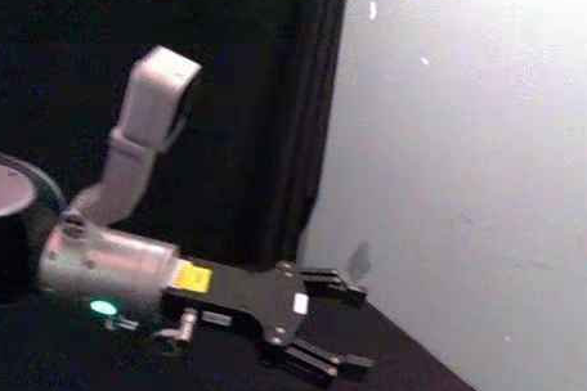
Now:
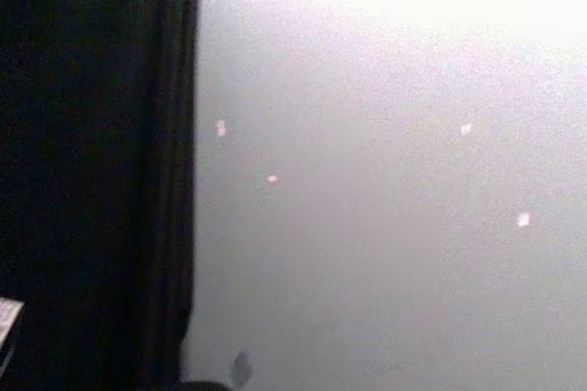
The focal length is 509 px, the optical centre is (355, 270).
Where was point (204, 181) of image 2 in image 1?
[345, 70]
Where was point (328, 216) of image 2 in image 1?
[485, 97]
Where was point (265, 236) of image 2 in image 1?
[406, 123]
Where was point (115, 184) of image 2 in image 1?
[258, 64]
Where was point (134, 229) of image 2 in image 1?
[270, 114]
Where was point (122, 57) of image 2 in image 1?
out of view
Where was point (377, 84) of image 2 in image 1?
out of view
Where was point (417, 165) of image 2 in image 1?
out of view
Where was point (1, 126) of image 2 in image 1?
out of view
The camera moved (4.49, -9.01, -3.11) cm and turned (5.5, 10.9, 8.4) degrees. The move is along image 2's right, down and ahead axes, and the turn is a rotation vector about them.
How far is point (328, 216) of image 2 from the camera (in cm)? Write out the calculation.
In image 1: (485, 97)
Lens distortion: small
With the camera's turn undone = (485, 97) rotated by (-5.5, -10.9, -8.4) degrees = (362, 144)
Parallax in y = 144 - 216 = -72 px
Pixels from centre = 144 - 270 = -126 px
Depth = (focal length * move down - pixels from centre * move ahead) / parallax = (509 * (-9.01) - (-126) * (-3.11)) / (-72) = (-4586.09 - 391.86) / (-72) = -4977.95 / (-72) = 69.1 cm
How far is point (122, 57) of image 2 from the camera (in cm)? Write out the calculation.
In image 1: out of view, so can't triangulate
Depth by eye ≈ 91.3 cm
